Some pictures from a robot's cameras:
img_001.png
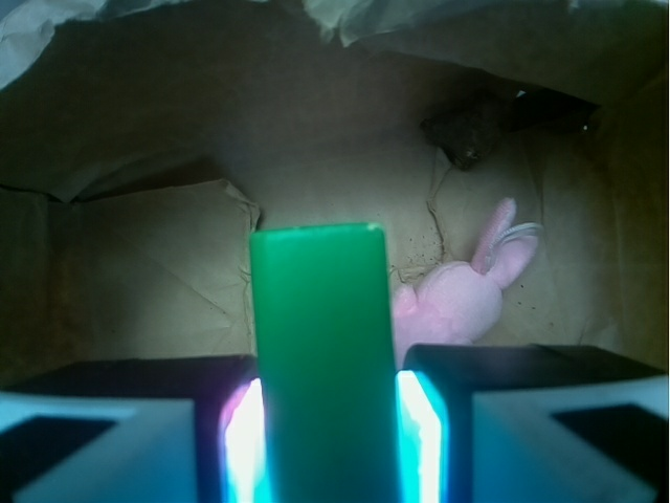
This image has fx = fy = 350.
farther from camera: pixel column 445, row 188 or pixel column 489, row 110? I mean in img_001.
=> pixel column 445, row 188
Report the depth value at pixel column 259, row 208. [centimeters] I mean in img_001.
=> 18.0 centimeters
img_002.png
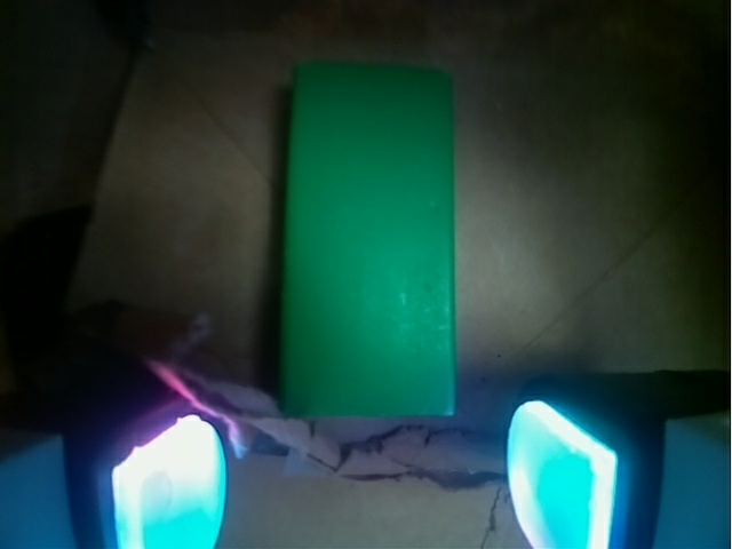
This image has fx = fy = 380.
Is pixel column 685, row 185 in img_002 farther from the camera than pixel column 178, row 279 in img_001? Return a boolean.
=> false
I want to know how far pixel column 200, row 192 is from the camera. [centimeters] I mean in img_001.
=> 18.2 centimeters
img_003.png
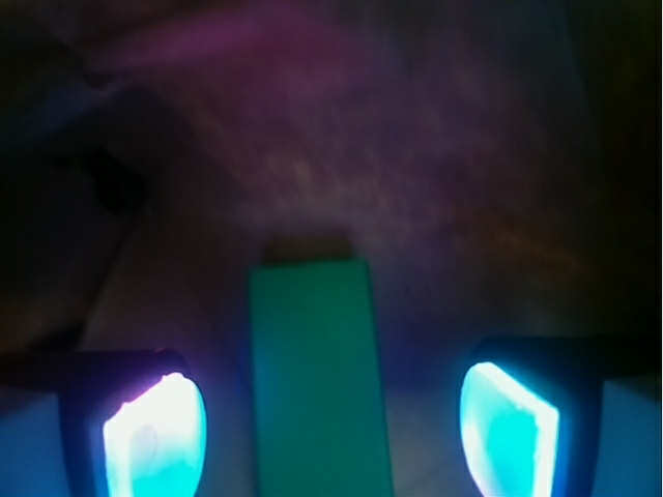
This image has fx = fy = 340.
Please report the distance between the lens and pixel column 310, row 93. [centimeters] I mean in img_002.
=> 8.9 centimeters
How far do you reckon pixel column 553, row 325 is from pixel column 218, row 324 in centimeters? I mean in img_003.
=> 10.5 centimeters
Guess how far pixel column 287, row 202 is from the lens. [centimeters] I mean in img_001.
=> 17.9 centimeters
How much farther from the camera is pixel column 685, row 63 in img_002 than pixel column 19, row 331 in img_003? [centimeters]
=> 2.3 centimeters
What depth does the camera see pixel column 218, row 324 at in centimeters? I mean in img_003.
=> 9.9 centimeters
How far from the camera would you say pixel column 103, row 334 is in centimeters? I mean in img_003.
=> 9.6 centimeters
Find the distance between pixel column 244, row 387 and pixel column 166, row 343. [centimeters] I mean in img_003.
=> 2.6 centimeters
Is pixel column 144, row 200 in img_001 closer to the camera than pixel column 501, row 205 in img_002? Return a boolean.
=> false
